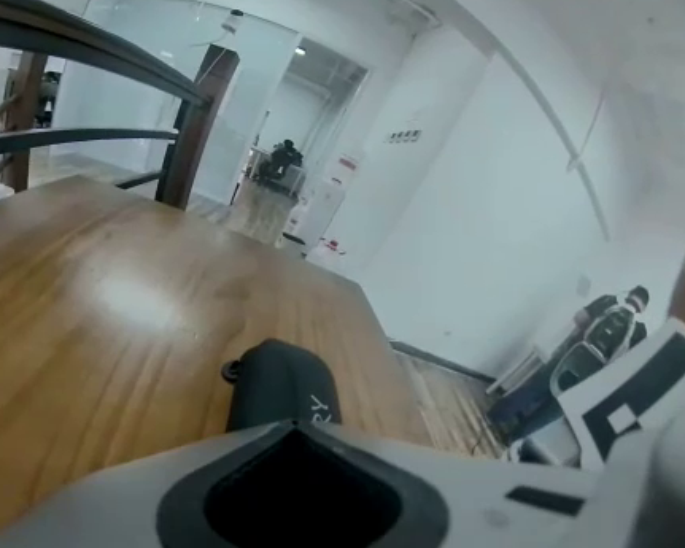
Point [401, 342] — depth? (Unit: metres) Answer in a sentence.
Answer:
In camera coordinates, point [401, 342] has a depth of 2.188 m.
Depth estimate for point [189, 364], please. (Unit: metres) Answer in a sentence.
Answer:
Looking through the camera, point [189, 364] is about 0.143 m away.
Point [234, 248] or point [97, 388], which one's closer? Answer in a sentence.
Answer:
Depth-wise, of point [97, 388] and point [234, 248], the nearer is point [97, 388].
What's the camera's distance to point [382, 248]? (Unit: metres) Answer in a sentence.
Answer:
In camera coordinates, point [382, 248] has a depth of 1.709 m.
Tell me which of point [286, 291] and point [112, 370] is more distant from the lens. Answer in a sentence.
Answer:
As for point [286, 291] and point [112, 370], the farther away is point [286, 291].
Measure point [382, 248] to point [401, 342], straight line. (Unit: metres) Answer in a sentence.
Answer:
Measured in 3D, the distance from point [382, 248] to point [401, 342] is 0.969 m.
